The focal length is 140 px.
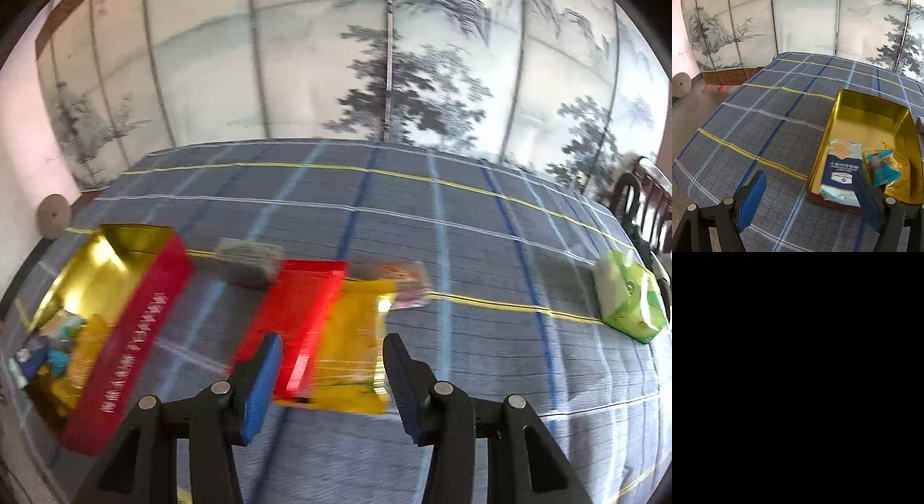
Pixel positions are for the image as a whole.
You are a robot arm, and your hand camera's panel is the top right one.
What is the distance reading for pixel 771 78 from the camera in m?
0.452

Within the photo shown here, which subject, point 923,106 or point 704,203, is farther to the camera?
point 923,106

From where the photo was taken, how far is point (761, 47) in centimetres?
112.7

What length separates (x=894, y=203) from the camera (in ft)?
0.185

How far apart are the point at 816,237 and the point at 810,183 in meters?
0.082

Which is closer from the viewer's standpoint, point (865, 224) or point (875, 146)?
point (865, 224)

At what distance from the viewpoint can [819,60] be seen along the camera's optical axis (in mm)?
546

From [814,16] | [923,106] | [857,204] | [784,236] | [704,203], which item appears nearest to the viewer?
[857,204]

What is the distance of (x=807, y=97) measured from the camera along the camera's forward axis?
35.8cm

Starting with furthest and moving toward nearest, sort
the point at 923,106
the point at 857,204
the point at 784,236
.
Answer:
the point at 923,106, the point at 784,236, the point at 857,204

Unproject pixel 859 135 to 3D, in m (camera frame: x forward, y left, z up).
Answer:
(0.261, -0.122, -0.019)

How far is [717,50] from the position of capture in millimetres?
1272

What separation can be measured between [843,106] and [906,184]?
22.2cm

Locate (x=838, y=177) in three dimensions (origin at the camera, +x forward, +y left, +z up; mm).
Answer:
(150, -47, -61)

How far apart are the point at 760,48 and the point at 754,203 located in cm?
136.0

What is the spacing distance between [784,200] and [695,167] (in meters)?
0.210

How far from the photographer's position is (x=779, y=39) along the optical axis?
3.304 feet

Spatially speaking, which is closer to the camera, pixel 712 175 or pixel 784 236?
pixel 784 236

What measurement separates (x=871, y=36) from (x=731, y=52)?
4.466 ft

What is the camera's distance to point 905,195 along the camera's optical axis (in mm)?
147

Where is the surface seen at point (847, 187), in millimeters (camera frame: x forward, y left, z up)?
(138, -55, -69)

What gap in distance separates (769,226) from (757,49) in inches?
54.14

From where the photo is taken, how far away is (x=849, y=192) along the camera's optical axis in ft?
0.437
